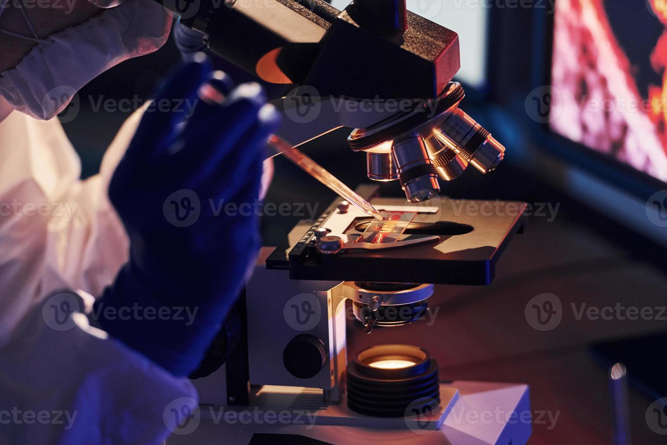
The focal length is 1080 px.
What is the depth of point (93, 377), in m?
0.53
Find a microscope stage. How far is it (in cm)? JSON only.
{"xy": [409, 264], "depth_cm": 56.3}
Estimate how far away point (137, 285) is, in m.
0.51
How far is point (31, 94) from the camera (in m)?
0.58
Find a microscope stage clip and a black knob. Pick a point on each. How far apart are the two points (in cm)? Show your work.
Microscope stage clip: pixel (345, 247), depth ≈ 58.0 cm
Black knob: pixel (305, 356), depth ≈ 59.8 cm
Difference across the image ≈ 6.5 cm
Depth difference = 59.8 − 58.0 = 1.8 cm
Straight-line distance = √(difference across the image² + depth difference²) = √(6.5² + 1.8²) = 6.7 cm
